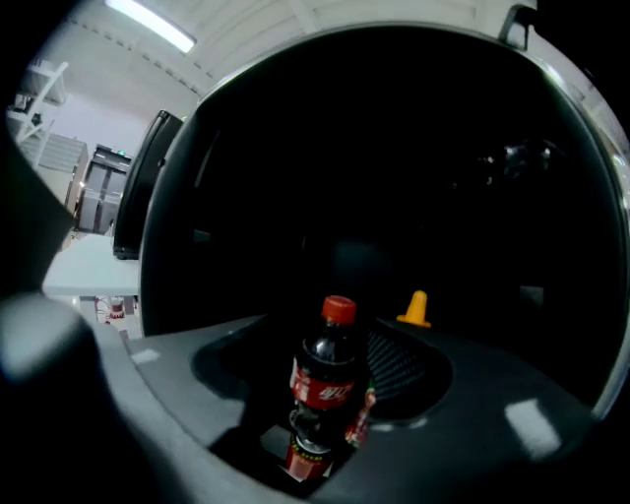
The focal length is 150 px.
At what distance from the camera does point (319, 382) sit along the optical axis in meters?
0.091

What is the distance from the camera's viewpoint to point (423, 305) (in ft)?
0.340

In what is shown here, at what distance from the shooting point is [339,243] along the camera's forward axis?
0.349 metres

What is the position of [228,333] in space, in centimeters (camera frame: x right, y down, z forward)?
(-3.8, 3.6, 5.3)

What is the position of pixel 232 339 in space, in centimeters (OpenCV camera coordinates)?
(-3.7, 4.0, 5.3)

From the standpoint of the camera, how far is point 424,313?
4.04 inches

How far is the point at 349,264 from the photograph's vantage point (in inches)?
13.23

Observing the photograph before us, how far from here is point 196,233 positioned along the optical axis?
0.472 feet

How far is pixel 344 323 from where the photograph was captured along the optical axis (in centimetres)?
11.1

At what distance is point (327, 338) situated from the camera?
0.340 feet

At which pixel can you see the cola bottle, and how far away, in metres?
(331, 379), 0.092 metres
